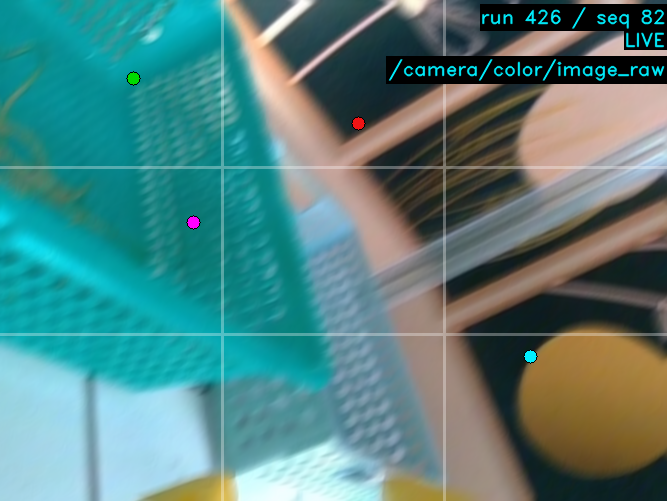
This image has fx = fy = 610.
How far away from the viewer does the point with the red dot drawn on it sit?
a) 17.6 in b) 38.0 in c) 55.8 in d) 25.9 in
d)
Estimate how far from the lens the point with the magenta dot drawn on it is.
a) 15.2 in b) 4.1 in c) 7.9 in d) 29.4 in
a)
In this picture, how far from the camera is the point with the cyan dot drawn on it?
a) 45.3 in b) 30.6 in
b)
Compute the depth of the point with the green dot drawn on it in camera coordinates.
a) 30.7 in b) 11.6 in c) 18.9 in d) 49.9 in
c)
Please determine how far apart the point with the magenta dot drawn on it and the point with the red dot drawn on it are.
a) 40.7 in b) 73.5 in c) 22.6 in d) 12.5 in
d)
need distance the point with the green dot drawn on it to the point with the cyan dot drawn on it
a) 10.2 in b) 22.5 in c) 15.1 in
b)
